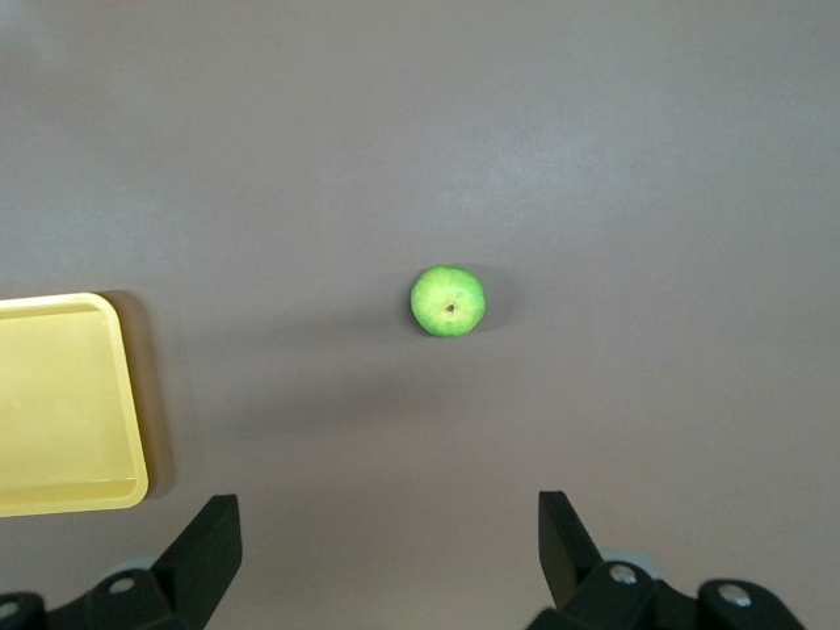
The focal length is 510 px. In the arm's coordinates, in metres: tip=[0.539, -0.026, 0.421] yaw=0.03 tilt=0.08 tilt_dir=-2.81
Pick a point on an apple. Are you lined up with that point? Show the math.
Apple: at (448, 302)
Spot straight below the gripper: (435, 326)
Gap right in the image ≈ 0.013 m
Gap up in the image ≈ 0.025 m
Image right, in the arm's axes = (cos(yaw), sin(yaw)) = (cos(0.03), sin(0.03)) = (1.000, 0.030)
Image up, in the arm's axes = (-sin(yaw), cos(yaw)) = (-0.030, 1.000)
Move = gap right × image right + gap up × image up = 0.013 × (1.000, 0.030) + 0.025 × (-0.030, 1.000) = (0.012, 0.025) m
New position = tip + move = (0.539, -0.026) + (0.012, 0.025) = (0.551, -0.001) m
Distance to move = √(0.012² + 0.025²) = 0.028 m
Lined up (within 0.02 m)? 0.028 ≥ 0.02, so no
